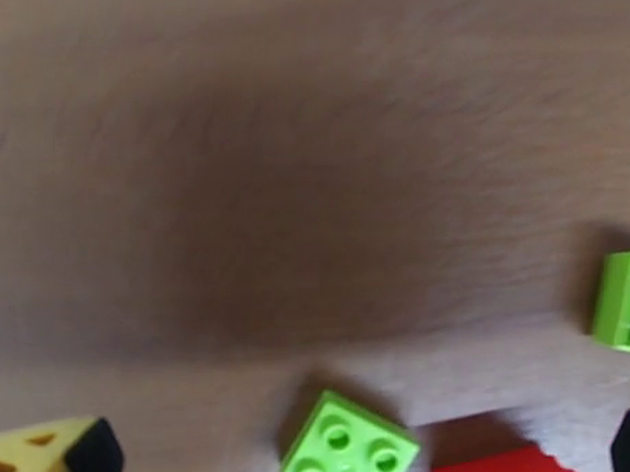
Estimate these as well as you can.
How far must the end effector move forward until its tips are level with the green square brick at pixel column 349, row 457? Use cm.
About 4.1 centimetres.
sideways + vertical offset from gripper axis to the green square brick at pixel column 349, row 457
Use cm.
Left 0.3 centimetres, then down 5.6 centimetres.
